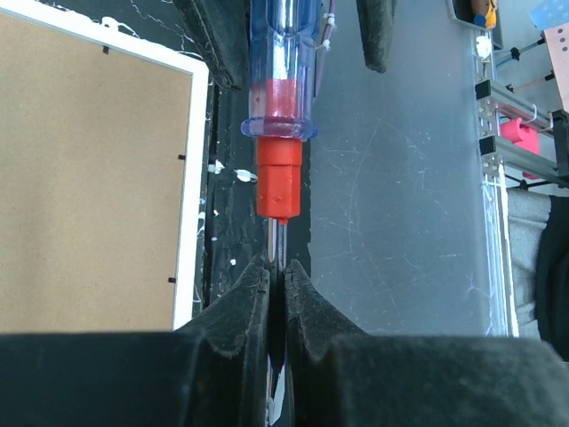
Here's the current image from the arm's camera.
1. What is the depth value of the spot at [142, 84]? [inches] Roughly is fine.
14 in
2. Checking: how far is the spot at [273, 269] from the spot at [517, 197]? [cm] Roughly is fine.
90 cm
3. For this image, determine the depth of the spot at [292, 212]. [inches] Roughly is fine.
5 in
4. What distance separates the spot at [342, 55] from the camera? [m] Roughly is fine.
0.52 m
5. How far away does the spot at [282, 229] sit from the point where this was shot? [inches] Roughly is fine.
5 in
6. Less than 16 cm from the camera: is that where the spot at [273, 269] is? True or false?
true
